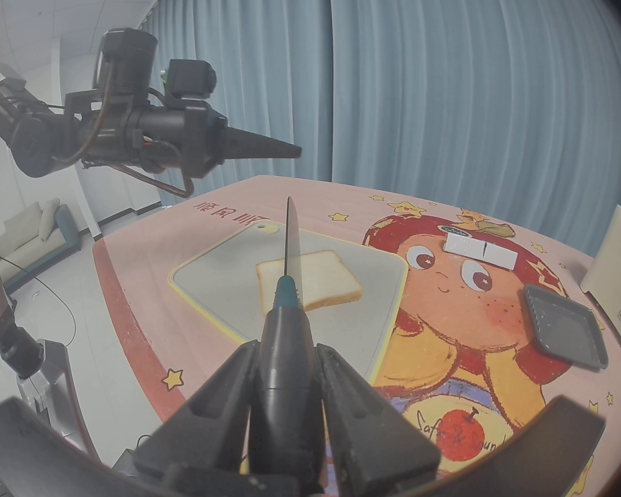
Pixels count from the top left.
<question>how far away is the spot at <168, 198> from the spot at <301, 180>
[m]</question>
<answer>2.829 m</answer>
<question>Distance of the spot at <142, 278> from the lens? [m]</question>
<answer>0.213 m</answer>
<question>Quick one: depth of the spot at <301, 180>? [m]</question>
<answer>0.603 m</answer>
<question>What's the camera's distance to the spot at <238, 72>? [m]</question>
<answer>1.007 m</answer>
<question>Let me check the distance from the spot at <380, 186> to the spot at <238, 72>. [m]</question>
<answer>1.214 m</answer>
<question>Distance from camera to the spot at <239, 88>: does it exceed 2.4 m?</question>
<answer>No</answer>
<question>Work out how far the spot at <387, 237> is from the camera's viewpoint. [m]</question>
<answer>0.309 m</answer>
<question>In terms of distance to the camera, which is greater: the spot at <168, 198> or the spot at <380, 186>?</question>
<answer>The spot at <168, 198></answer>
